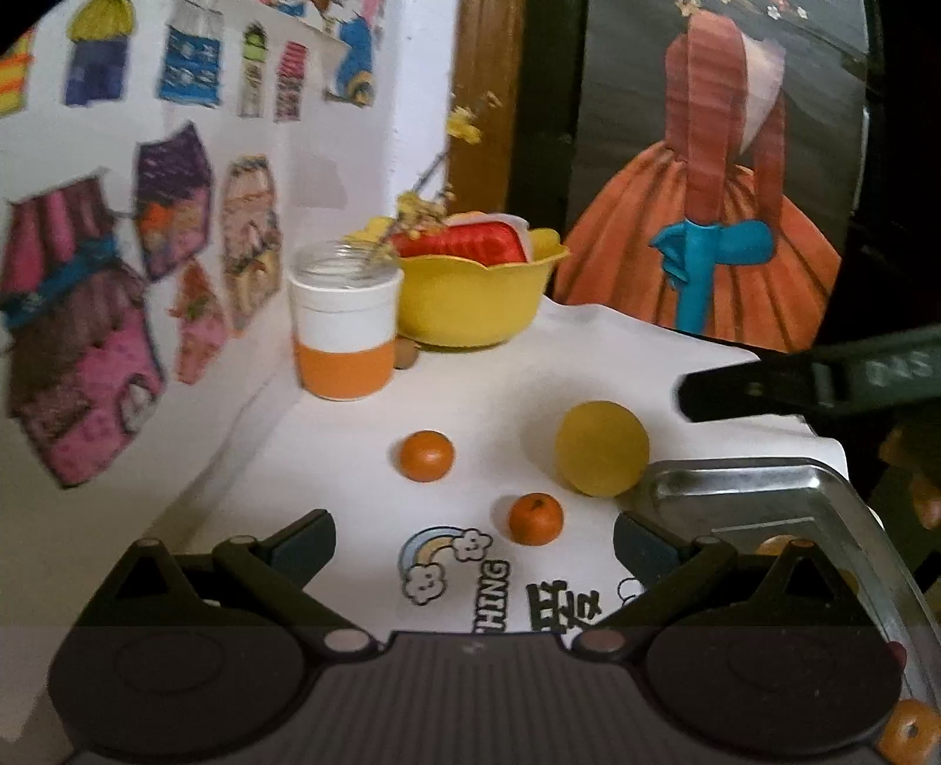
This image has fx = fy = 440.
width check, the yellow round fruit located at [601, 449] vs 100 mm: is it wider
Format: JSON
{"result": false}

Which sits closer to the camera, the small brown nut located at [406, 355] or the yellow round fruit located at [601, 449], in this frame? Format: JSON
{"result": "yellow round fruit"}

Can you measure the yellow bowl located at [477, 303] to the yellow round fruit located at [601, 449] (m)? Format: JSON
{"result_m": 0.171}

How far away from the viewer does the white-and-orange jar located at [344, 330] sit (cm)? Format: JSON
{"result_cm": 28.5}

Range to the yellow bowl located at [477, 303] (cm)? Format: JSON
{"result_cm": 35.1}

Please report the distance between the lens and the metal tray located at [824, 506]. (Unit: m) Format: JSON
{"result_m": 0.245}

